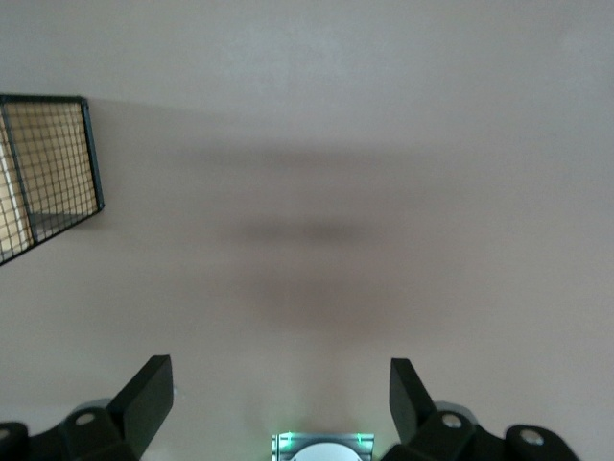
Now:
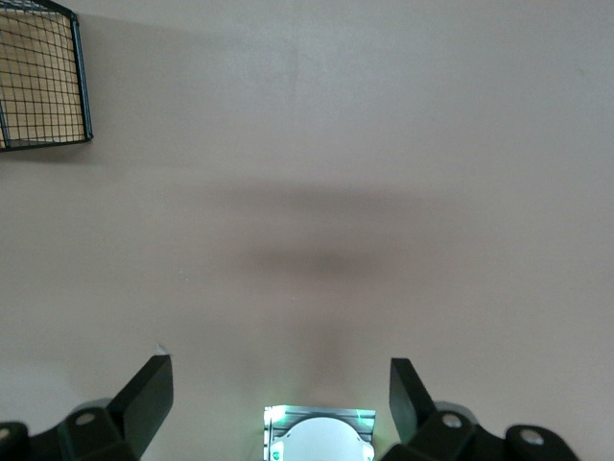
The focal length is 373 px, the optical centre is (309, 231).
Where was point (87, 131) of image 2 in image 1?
[99, 201]
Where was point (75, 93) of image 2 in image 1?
[87, 171]
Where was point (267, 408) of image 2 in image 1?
[274, 436]
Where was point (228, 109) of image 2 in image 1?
[230, 177]
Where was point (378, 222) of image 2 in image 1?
[372, 271]
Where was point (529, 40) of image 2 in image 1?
[506, 110]
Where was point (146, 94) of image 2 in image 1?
[153, 167]
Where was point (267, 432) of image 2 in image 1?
[274, 457]
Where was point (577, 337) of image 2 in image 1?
[554, 363]
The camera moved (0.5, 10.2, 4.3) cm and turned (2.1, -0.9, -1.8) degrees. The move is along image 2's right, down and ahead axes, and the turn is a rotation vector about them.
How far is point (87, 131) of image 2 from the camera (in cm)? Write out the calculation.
In image 1: (99, 201)
Lens distortion: small
With the camera's turn undone = (99, 201) rotated by (-2.1, 0.9, 1.8) degrees = (108, 209)
Parallax in y = 209 − 131 = 78 px
Pixels from centre = 209 − 231 = -22 px
Depth = (focal length × move down − pixels from centre × move ahead) ÷ parallax = (373 × 10.2 − (-22) × 4.3) ÷ 78 = (3804.6 − (-94.6)) ÷ 78 = 3899.2 ÷ 78 = 50.0 cm
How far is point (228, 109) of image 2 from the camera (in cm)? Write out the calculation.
In image 1: (230, 177)
Lens distortion: small
With the camera's turn undone = (230, 177) rotated by (-2.1, 0.9, 1.8) degrees = (238, 189)
Parallax in y = 189 − 109 = 80 px
Pixels from centre = 189 − 231 = -42 px
Depth = (focal length × move down − pixels from centre × move ahead) ÷ parallax = (373 × 10.2 − (-42) × 4.3) ÷ 80 = (3804.6 − (-180.6)) ÷ 80 = 3985.2 ÷ 80 = 49.8 cm
